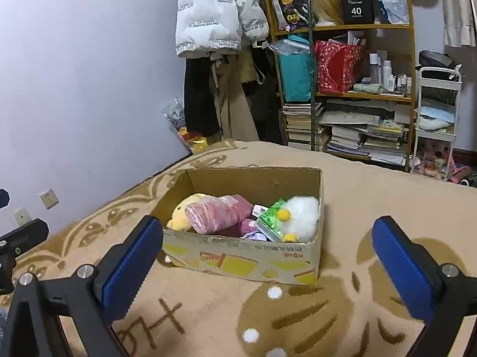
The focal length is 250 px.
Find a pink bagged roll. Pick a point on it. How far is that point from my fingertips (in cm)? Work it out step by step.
Where the fingertips would meet: at (269, 214), depth ≈ 12.9 cm
Pink bagged roll: at (211, 213), depth ≈ 31.2 cm
Ahead = object depth - fingertip depth = 31.2 - 12.9 = 18.3 cm
Right of the fingertips ≈ -7.4 cm
Down from the fingertips ≈ 5.2 cm
Straight-line distance = sqrt(ahead^2 + right^2 + down^2) = sqrt(18.3^2 + (-7.4)^2 + 5.2^2) = 20.4 cm
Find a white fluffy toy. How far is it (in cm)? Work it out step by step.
Pixel: (299, 216)
Edges: (277, 218), (318, 219)
Span in the image = sqrt((318 - 277)^2 + (219 - 218)^2) = 41 px
Physical span ≈ 4.9 cm
Distance from the camera = focal length * physical span / span in the image = 250 * 4.9 / 41 = 29.9 cm
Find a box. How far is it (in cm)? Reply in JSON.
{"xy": [355, 1], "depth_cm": 90.5}
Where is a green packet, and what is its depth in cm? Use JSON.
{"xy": [267, 224], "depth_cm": 31.8}
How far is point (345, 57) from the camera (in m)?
1.04
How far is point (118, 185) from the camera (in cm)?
122.4
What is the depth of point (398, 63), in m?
1.09
